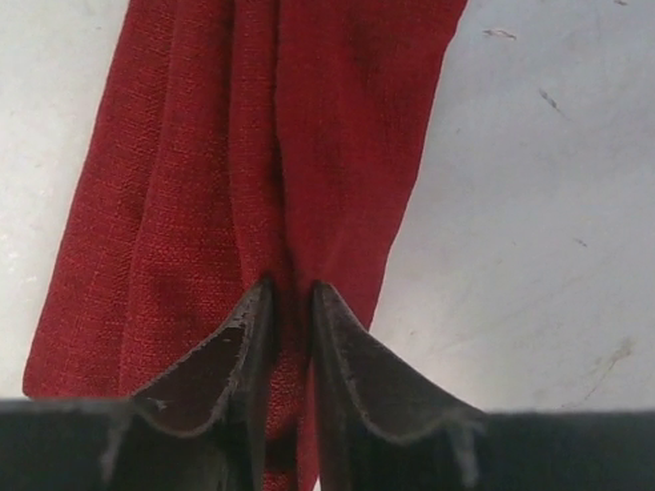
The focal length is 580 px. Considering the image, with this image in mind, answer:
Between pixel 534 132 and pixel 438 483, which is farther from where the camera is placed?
pixel 534 132

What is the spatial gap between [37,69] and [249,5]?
6.4cm

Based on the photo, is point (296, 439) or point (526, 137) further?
point (526, 137)

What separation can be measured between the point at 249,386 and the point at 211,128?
0.082m

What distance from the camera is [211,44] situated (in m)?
0.144

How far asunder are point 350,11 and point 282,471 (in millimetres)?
125

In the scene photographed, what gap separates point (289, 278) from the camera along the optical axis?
14.6cm

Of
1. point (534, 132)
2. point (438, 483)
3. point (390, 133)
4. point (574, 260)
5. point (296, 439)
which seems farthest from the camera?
point (574, 260)

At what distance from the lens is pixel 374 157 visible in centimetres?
17.3

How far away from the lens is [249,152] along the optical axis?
144mm

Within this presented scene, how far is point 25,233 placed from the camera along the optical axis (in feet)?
0.563

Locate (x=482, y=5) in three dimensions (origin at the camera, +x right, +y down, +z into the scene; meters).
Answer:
(0.048, -0.075, 0.180)

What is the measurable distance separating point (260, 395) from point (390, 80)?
0.106 m

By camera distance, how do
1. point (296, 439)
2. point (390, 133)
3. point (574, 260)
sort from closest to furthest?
1. point (296, 439)
2. point (390, 133)
3. point (574, 260)

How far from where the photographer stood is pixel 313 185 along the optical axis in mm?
150

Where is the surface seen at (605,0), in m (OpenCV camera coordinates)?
(0.091, -0.080, 0.189)

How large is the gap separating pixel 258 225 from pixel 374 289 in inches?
2.49

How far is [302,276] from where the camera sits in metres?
0.146

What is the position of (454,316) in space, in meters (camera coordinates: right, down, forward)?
(0.049, 0.027, 0.226)

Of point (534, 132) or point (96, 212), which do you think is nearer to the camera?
point (96, 212)

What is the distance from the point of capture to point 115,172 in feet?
0.519

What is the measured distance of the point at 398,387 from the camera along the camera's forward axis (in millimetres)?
83

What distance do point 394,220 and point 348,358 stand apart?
0.344ft
